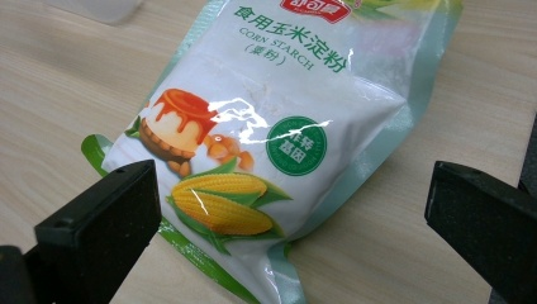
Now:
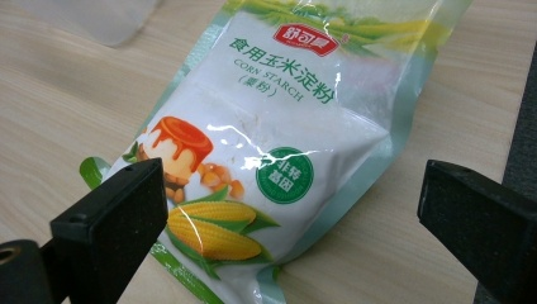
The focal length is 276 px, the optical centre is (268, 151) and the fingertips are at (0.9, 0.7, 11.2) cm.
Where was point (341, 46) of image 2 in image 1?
[353, 11]
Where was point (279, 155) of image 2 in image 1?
[290, 124]
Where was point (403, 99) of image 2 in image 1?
[423, 62]
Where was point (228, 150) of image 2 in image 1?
[236, 120]
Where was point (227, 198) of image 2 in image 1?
[236, 170]
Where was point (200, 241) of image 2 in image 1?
[208, 215]
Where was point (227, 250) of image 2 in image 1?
[237, 224]
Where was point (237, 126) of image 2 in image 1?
[244, 95]
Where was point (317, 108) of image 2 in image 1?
[328, 76]
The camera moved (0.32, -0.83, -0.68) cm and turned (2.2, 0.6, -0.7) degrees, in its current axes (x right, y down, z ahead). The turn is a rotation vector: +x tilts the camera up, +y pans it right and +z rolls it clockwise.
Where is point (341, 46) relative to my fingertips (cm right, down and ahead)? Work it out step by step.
Match in image 1: (353, 11)
Lens distortion: small
With the camera's turn undone = (353, 11) rotated by (-2.2, -0.6, 0.7) degrees = (350, 25)
Parallax in y = 25 - 46 = -21 px
Pixels from centre = 25 - 151 = -126 px
Depth = (focal length * move down - pixels from centre * move ahead) / parallax = (276 * (-0.83) - (-126) * (-0.68)) / (-21) = (-229.08 - 85.68) / (-21) = -314.76 / (-21) = 15.0 cm
Right of the camera = (x - centre x) * depth / focal length = (341 - 268) * 15.0 / 276 = 4.0 cm
Down from the camera = (y - centre y) * depth / focal length = (46 - 151) * 15.0 / 276 = -5.7 cm
Offset = (right, down, depth) - fingertips = (4.0, -5.7, 15.0) - (0.9, 0.7, 11.2) = (3.1, -6.4, 3.8) cm
Between the fingers? no
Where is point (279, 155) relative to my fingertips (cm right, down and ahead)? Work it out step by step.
Match in image 1: (290, 124)
Lens distortion: small
With the camera's turn undone = (290, 124) rotated by (-2.2, -0.6, 0.7) degrees = (287, 135)
Parallax in y = 135 - 155 = -20 px
Pixels from centre = 135 - 151 = -16 px
Depth = (focal length * move down - pixels from centre * move ahead) / parallax = (276 * (-0.83) - (-16) * (-0.68)) / (-20) = (-229.08 - 10.88) / (-20) = -239.96 / (-20) = 12.0 cm
Right of the camera = (x - centre x) * depth / focal length = (279 - 268) * 12.0 / 276 = 0.5 cm
Down from the camera = (y - centre y) * depth / focal length = (155 - 151) * 12.0 / 276 = 0.2 cm
Offset = (right, down, depth) - fingertips = (0.5, 0.2, 12.0) - (0.9, 0.7, 11.2) = (-0.4, -0.5, 0.8) cm
Between the fingers? maybe
